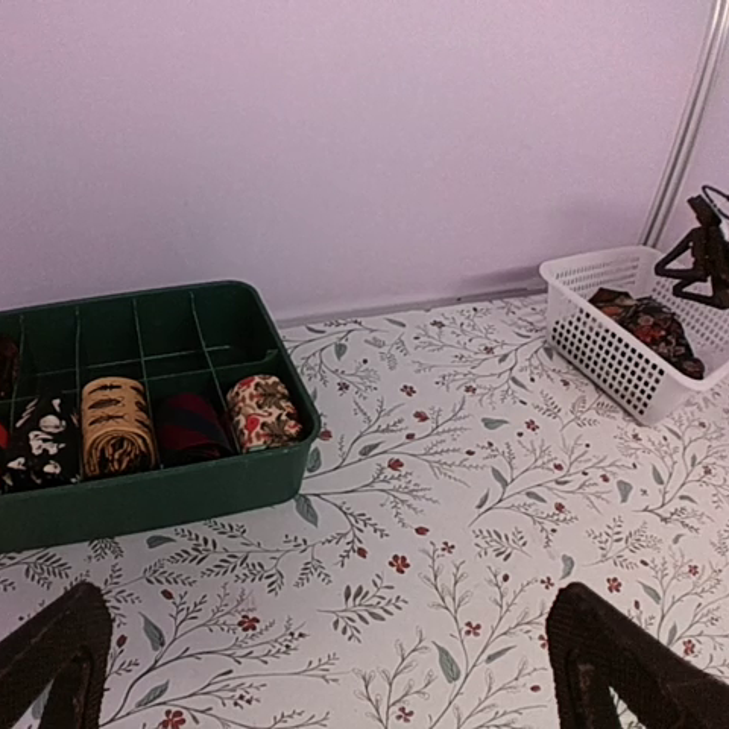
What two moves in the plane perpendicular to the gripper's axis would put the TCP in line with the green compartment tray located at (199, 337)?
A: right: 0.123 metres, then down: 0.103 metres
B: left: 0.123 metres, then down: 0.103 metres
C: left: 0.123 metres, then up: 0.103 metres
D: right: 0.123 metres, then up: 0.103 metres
B: left: 0.123 metres, then down: 0.103 metres
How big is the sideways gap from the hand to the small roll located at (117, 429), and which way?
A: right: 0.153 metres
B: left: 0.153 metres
B: left: 0.153 metres
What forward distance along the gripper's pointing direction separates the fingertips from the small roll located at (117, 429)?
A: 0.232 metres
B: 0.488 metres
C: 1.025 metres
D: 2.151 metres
A: 0.232 metres
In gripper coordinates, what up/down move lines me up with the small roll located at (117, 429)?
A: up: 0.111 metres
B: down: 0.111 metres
B: down: 0.111 metres
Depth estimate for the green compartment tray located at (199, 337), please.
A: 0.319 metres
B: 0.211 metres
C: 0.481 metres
C: 0.481 metres
